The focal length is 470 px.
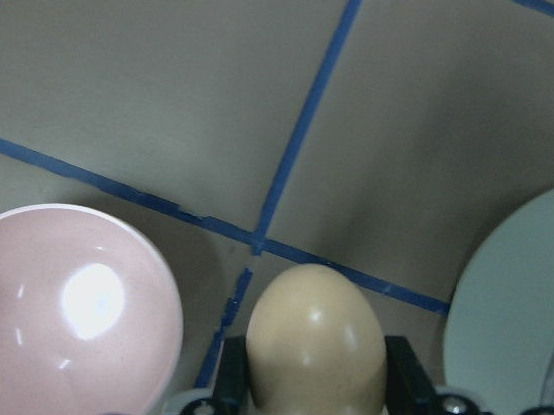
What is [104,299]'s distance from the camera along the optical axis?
0.338 meters

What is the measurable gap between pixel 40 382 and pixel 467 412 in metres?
0.300

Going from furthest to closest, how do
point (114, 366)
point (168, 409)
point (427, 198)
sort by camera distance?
1. point (427, 198)
2. point (114, 366)
3. point (168, 409)

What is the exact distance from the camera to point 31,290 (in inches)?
13.09

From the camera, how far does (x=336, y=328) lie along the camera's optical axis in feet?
0.451

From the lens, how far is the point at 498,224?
356 mm

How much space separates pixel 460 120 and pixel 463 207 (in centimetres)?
6.5

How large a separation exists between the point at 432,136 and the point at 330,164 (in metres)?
0.079

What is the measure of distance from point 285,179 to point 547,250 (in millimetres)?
181

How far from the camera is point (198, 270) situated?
0.349 m

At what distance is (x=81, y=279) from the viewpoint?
33.7cm

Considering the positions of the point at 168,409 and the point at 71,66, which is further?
the point at 71,66

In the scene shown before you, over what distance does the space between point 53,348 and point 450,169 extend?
315mm

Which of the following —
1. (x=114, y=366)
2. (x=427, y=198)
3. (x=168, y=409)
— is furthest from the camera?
(x=427, y=198)

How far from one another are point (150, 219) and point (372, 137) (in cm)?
17.4

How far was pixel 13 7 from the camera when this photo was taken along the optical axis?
1.072 feet

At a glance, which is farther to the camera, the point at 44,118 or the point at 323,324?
the point at 44,118

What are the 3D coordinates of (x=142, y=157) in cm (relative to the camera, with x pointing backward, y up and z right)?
(-34.0, 3.6, -9.7)

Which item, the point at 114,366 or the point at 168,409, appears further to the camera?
the point at 114,366

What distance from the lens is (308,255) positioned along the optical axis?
1.155 ft

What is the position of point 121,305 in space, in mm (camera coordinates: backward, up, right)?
(-338, -70, -110)

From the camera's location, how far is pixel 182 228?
346 mm

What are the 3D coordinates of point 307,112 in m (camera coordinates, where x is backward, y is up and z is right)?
(-0.343, 0.069, 0.022)
